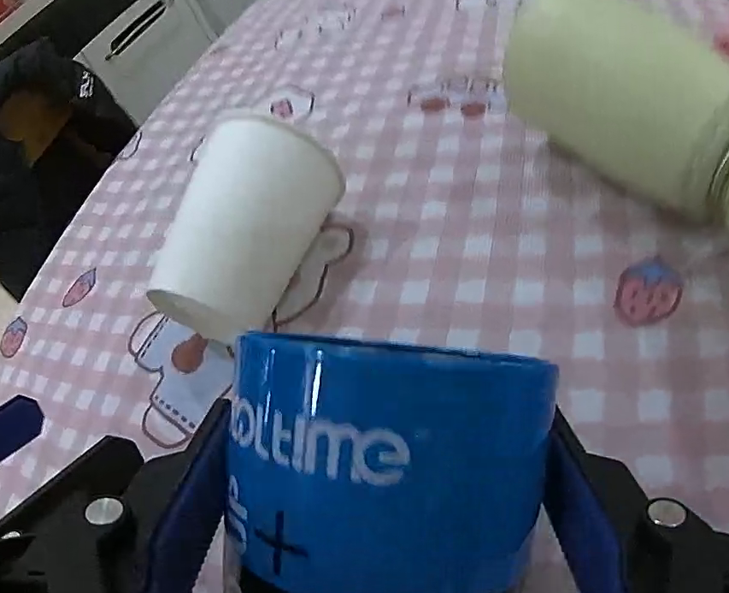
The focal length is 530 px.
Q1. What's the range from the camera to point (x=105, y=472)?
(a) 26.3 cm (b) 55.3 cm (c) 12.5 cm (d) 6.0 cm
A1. (c)

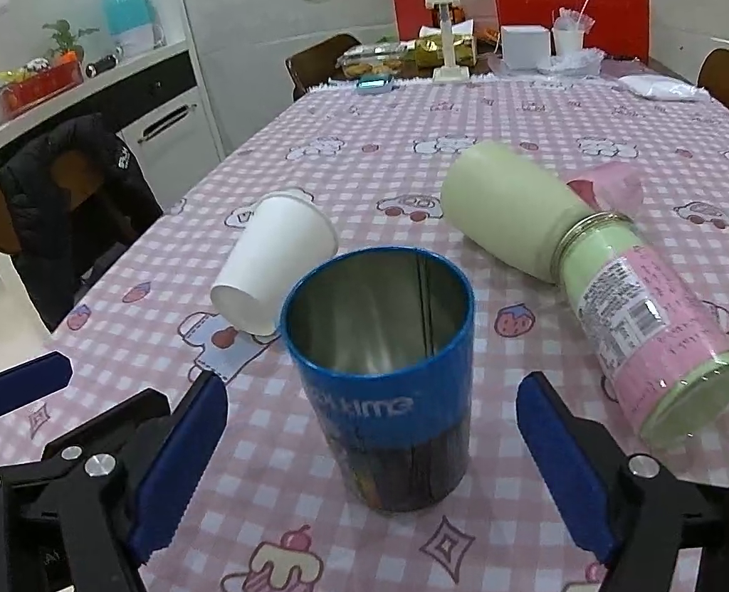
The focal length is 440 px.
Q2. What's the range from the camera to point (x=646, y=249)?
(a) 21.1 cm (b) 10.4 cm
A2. (a)

